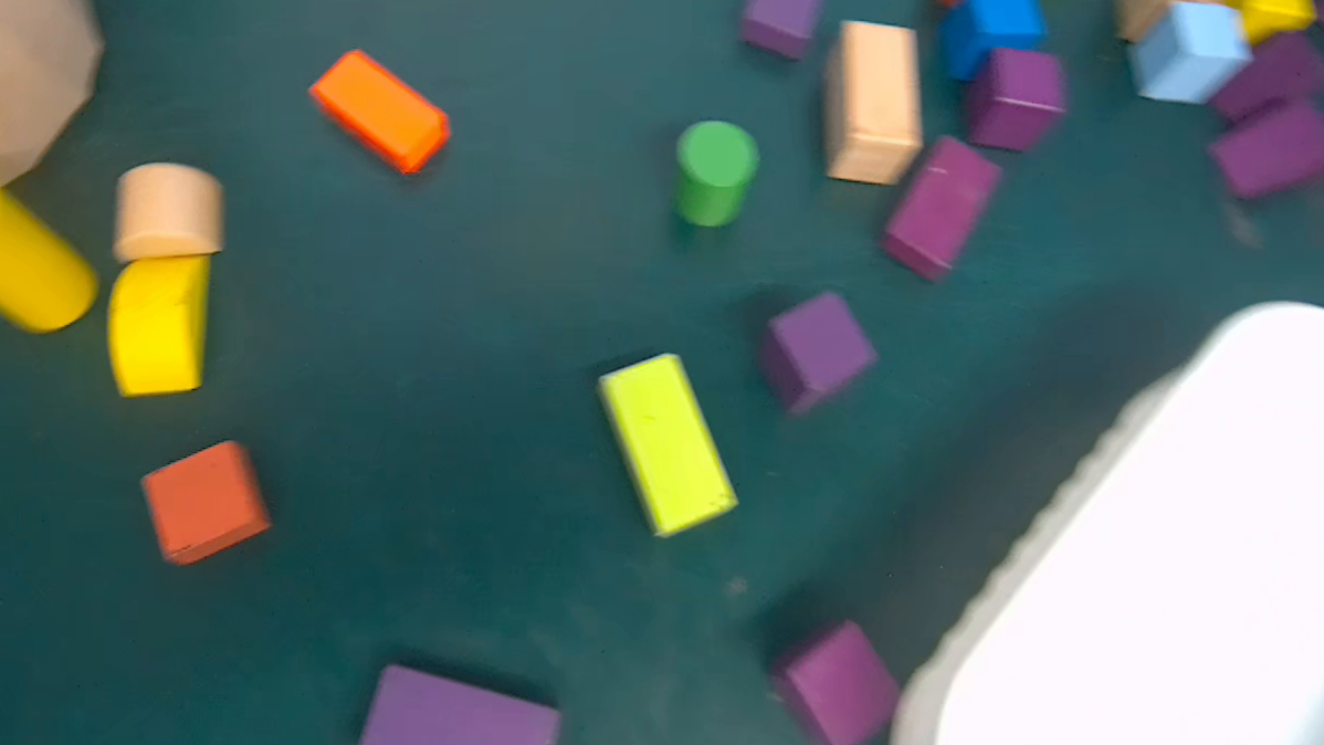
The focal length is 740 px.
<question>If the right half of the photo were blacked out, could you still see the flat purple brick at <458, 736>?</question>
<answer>yes</answer>
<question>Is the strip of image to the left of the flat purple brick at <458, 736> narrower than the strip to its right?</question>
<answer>yes</answer>
